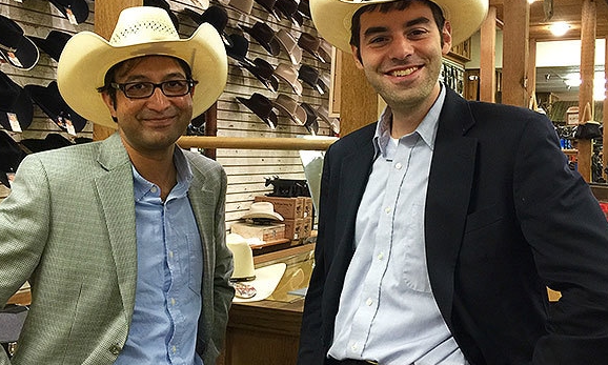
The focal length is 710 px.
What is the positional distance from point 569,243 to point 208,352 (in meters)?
0.97

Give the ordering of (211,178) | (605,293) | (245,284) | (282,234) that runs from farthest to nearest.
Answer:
1. (282,234)
2. (245,284)
3. (211,178)
4. (605,293)

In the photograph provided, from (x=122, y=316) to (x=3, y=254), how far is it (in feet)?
0.89

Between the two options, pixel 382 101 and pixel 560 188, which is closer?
pixel 560 188

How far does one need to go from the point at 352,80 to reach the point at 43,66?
306cm

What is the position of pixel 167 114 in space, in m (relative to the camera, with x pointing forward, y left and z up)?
(1.62, 0.31, 0.16)

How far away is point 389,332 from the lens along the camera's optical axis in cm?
143

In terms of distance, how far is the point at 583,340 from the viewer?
1.22 meters

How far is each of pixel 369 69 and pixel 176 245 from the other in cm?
60

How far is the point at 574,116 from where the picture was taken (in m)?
7.88

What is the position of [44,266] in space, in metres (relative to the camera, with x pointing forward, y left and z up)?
(1.50, 0.54, -0.18)

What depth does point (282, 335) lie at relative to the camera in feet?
7.26

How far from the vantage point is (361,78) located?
6.65ft

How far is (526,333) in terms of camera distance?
137 centimetres

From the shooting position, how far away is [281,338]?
2218 millimetres

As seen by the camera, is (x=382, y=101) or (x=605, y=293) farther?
(x=382, y=101)

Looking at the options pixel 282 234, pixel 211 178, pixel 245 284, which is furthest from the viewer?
pixel 282 234

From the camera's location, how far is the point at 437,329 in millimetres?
1408

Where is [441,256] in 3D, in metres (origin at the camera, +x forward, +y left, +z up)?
(1.38, -0.27, -0.15)

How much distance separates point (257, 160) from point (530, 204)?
584 cm

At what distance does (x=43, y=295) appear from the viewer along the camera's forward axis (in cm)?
150

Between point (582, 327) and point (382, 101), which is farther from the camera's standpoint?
point (382, 101)

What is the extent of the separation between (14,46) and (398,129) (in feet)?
10.2
